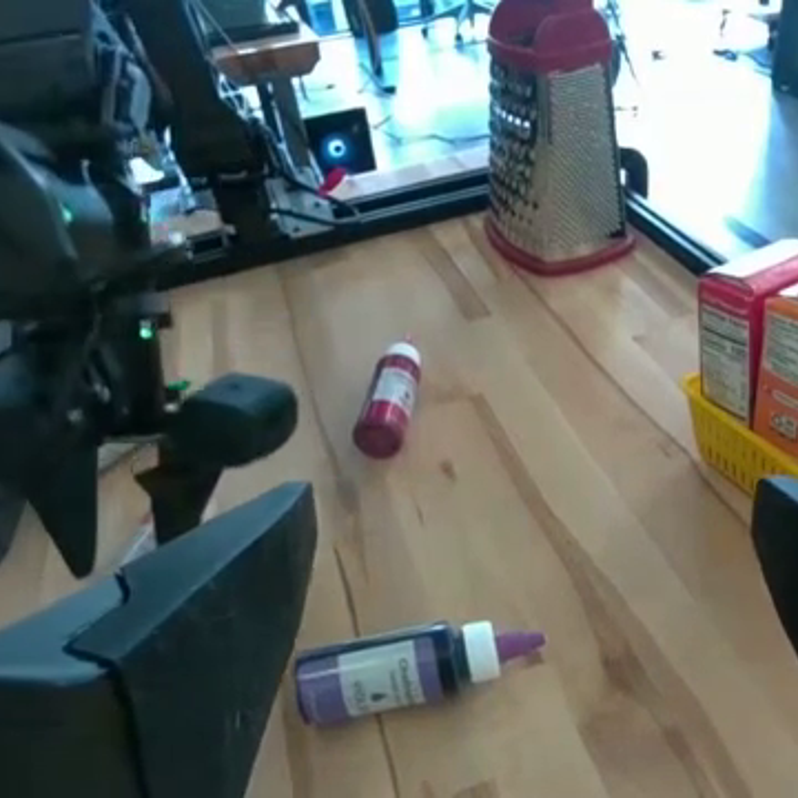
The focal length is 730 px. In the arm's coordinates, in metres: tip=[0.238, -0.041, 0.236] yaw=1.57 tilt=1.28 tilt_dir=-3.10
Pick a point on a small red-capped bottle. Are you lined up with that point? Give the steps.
Small red-capped bottle: at (382, 428)
Going straight down, the gripper lands: below the picture
Error right in the picture ≈ -0.109 m
Error up in the picture ≈ 0.291 m
Picture right, in the arm's axes = (cos(yaw), sin(yaw)) = (cos(1.57), sin(1.57)) = (0.001, 1.000)
Picture up, in the arm's axes = (-sin(yaw), cos(yaw)) = (-1.000, 0.001)
Move = error right × picture right + error up × picture up = -0.109 × (0.001, 1.000) + 0.291 × (-1.000, 0.001) = (-0.291, -0.109) m
Goal = tip + move = (0.238, -0.041) + (-0.291, -0.109) = (-0.053, -0.150) m
Length of the move = √((-0.291)² + (-0.109)²) = 0.311 m
Lined up (within 0.02 m)? 0.311 ≥ 0.02, so no
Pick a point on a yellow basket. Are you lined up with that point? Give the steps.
Yellow basket: at (745, 457)
Going straight down, the gripper lands: below the picture
Error right in the picture ≈ 0.110 m
Error up in the picture ≈ 0.232 m
Picture right, in the arm's axes = (cos(yaw), sin(yaw)) = (cos(1.57), sin(1.57)) = (0.001, 1.000)
Picture up, in the arm's axes = (-sin(yaw), cos(yaw)) = (-1.000, 0.001)
Move = error right × picture right + error up × picture up = 0.110 × (0.001, 1.000) + 0.232 × (-1.000, 0.001) = (-0.232, 0.110) m
Goal = tip + move = (0.238, -0.041) + (-0.232, 0.110) = (0.006, 0.069) m
Length of the move = √((-0.232)² + 0.110²) = 0.257 m
Lined up (within 0.02 m)? 0.257 ≥ 0.02, so no
